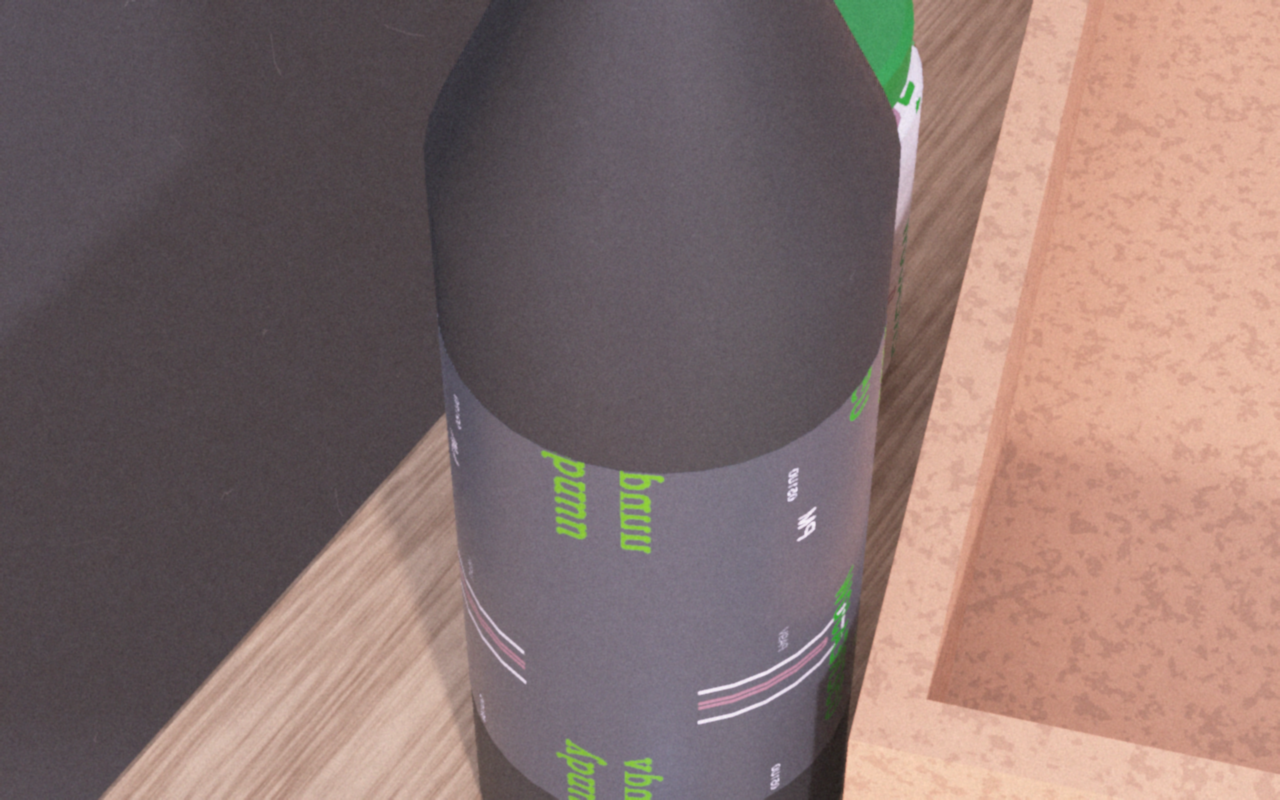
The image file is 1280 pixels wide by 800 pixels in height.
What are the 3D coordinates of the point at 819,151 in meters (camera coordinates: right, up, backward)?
(0.027, 0.037, -0.442)

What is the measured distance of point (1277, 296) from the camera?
2.250ft

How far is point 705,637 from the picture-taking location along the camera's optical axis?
0.511 metres

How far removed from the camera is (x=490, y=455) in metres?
0.490

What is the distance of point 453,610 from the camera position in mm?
638

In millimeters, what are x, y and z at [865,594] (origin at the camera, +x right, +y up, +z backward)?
(49, -42, -640)

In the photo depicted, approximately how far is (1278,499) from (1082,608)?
54 mm

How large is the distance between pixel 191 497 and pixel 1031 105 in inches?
17.78

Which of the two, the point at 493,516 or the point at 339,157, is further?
the point at 339,157

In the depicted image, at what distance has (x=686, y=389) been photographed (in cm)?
45.6

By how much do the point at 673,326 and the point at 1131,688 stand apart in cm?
21.2

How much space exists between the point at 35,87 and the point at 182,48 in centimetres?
6.6

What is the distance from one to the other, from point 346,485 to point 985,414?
1.823ft

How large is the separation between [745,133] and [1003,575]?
0.746 feet

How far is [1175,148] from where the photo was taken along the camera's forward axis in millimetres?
715

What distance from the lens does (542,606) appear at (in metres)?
0.513

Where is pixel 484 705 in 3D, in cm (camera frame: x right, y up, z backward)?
(-3.0, -5.9, -56.5)

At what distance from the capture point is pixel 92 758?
1021mm

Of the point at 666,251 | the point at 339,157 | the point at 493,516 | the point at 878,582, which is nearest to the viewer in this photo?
the point at 666,251

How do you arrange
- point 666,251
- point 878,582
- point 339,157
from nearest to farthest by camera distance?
1. point 666,251
2. point 878,582
3. point 339,157

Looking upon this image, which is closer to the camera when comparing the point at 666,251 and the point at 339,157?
the point at 666,251

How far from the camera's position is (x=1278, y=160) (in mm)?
713

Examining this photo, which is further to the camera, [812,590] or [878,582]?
[878,582]
